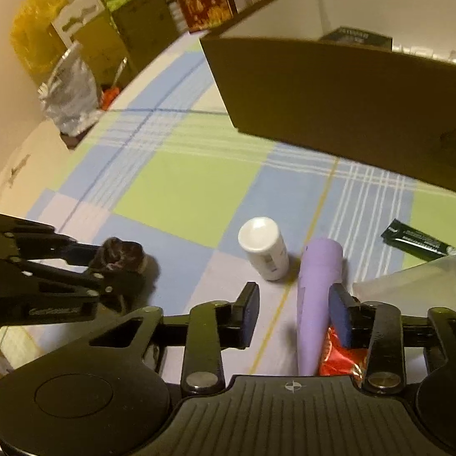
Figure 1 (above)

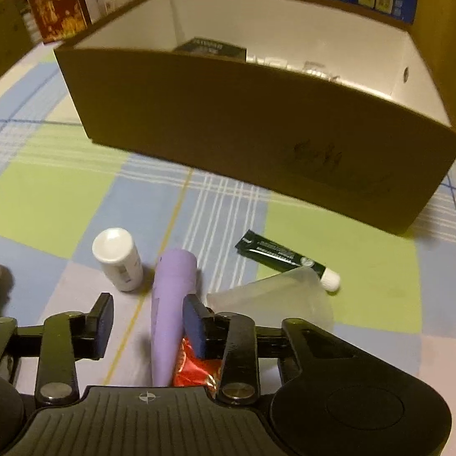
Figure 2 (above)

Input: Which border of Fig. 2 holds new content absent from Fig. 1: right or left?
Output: right
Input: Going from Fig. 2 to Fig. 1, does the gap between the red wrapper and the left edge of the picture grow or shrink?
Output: grow
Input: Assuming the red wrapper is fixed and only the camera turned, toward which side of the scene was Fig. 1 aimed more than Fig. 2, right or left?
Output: left
